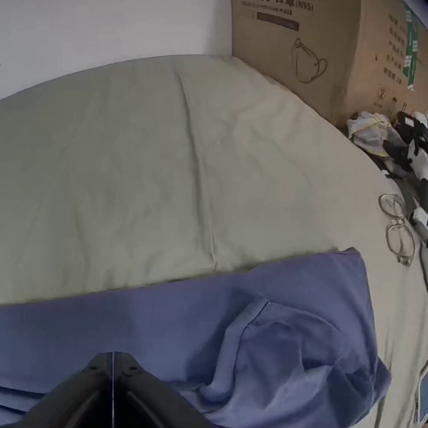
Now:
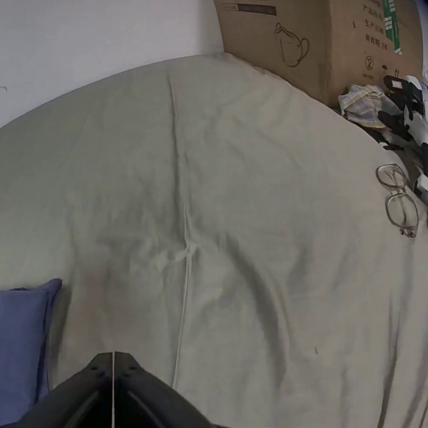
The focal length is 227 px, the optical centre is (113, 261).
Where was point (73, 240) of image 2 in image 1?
[81, 239]
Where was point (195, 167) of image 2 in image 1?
[213, 173]
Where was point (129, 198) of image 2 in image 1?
[145, 197]
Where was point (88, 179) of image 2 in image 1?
[96, 171]
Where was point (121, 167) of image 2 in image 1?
[132, 162]
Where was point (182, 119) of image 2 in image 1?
[195, 120]
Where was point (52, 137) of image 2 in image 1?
[49, 121]
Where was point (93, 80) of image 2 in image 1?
[93, 67]
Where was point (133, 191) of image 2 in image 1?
[149, 191]
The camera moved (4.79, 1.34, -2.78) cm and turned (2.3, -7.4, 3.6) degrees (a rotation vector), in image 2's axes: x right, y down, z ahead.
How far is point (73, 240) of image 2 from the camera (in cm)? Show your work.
Same point in image 1: (81, 239)
Lens distortion: small
Corrected for the turn = (81, 239) rotated by (-2.3, 7.4, -3.6) degrees = (110, 249)
Disparity in x = 110 - 73 = 37 px
Pixels from centre = 110 - 113 = -3 px
Depth = (focal length · move right - pixels from centre · move ahead) / disparity = (227 · 4.79 - (-3) · (-2.78)) / 37 = (1087.33 - 8.34) / 37 = 1078.99 / 37 = 29.2 cm
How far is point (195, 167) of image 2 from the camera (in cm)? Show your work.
Same point in image 1: (213, 173)
Lens distortion: too large to triangulate
Depth ≈ 28.5 cm
